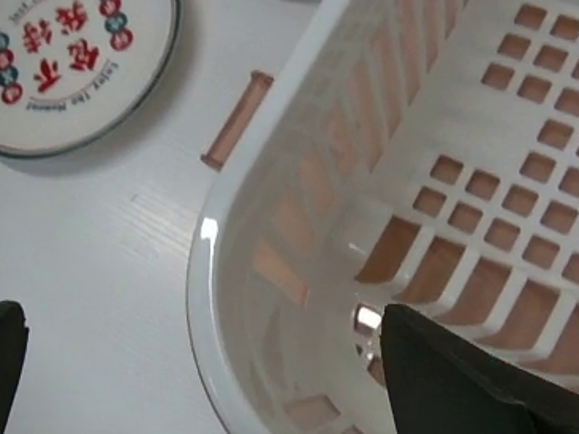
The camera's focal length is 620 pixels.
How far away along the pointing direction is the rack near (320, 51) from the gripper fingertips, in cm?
12.2 cm
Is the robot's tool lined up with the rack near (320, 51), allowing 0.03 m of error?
No
